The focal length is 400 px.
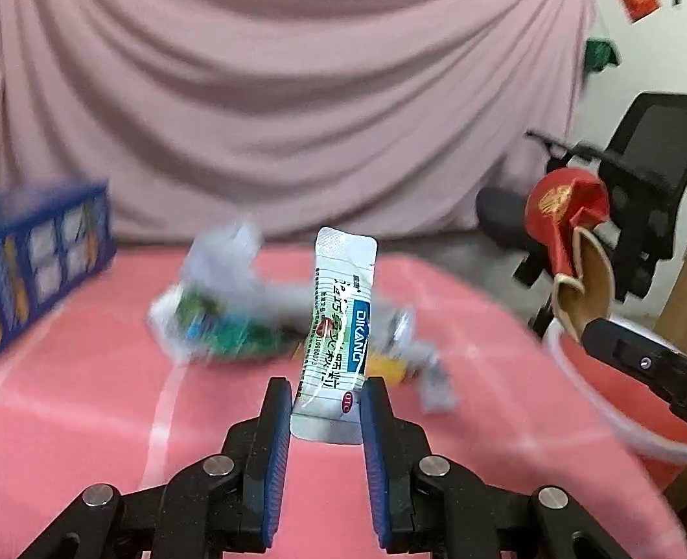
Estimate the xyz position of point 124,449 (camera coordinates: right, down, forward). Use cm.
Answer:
(-10.4, 8.1, 15.7)

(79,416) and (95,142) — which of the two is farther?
(95,142)

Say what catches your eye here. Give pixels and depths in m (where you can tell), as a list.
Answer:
- black office chair (632, 189): 0.589 m
- red bucket (617, 403)
- cup (570, 214): 0.161 m
- pink checked tablecloth (27, 435): 0.141 m
- white sachet (339, 334): 0.133 m

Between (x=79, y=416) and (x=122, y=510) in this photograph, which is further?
(x=79, y=416)

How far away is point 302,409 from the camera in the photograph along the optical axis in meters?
0.118

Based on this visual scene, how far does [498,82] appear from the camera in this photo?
107.0 cm

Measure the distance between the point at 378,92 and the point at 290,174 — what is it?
1.125 feet

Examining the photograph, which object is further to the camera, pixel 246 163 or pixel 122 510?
pixel 246 163

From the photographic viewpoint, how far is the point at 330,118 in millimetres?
1039

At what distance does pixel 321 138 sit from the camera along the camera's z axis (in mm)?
1060

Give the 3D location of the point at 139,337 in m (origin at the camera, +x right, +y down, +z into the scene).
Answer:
(-0.135, 0.038, 0.238)

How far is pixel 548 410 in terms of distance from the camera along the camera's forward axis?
24.9 centimetres

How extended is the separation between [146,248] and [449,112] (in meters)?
0.988

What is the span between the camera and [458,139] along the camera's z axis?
3.731 feet

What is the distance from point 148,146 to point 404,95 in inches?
28.78

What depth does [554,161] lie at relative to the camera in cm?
106.8

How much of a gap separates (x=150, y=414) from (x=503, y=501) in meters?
0.177

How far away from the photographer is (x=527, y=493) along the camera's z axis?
0.175 meters
